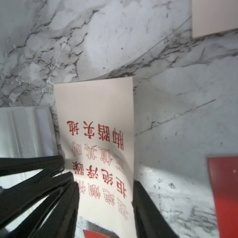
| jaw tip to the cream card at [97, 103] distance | 2.6 inches. |
